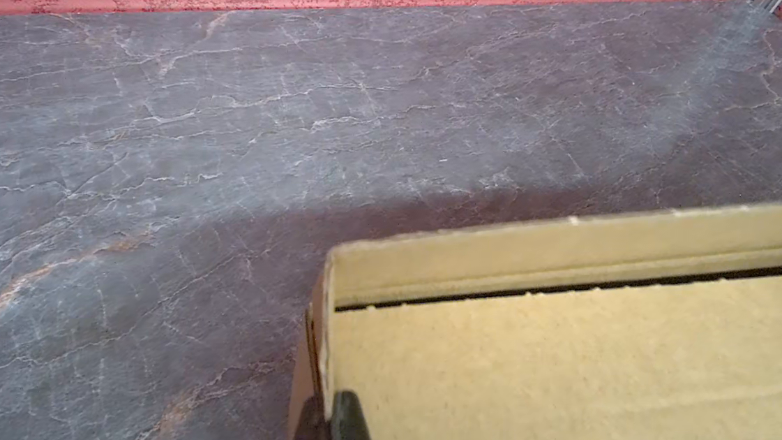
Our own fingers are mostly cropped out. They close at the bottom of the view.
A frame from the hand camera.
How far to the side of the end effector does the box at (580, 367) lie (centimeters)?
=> 6.1 cm right.
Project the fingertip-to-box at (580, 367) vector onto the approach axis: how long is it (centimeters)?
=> 1.7 cm.
